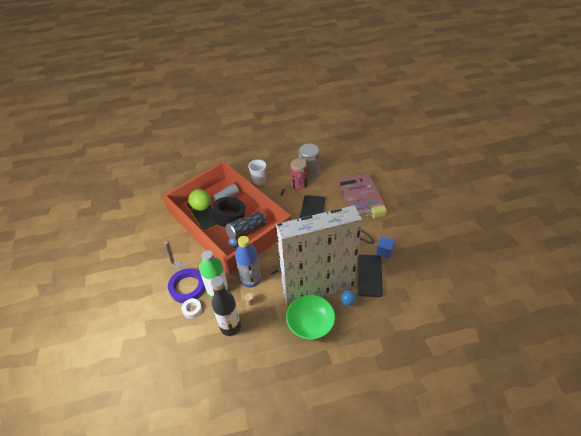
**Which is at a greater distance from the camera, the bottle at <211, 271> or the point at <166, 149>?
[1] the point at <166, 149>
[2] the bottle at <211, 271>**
[1] the point at <166, 149>

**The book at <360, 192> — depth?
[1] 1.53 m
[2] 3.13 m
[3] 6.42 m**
[1] 1.53 m

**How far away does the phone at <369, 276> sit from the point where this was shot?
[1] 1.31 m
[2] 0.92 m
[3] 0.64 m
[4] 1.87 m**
[1] 1.31 m

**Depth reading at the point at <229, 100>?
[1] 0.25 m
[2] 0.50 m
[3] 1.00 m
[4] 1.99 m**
[4] 1.99 m

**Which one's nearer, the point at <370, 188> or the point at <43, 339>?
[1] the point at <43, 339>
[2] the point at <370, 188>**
[1] the point at <43, 339>

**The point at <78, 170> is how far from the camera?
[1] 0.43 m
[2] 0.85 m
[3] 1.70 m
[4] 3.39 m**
[3] 1.70 m

